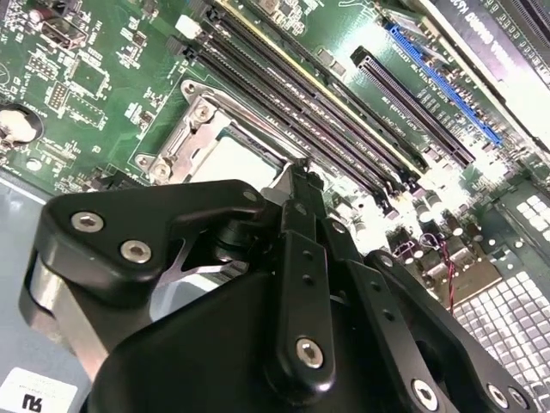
Find the distance between pixel 57,292 and the camera.
Answer:
7.2 cm.
Range to pixel 322,294?
Answer:
8.0 cm.
For this image, determine the depth of pixel 24,249.
Answer:
19.2 cm.
How distant is pixel 388,126 from pixel 24,249?
Answer:
21.6 cm.
Estimate how far from the lens pixel 464,183 is.
Answer:
21.0 cm.
what depth is pixel 400,203 at
Answer:
19.9 cm.
please estimate depth for pixel 388,126
Answer:
18.6 cm.
What's the z-distance of pixel 427,324 from the camera?
Answer:
9.6 cm.
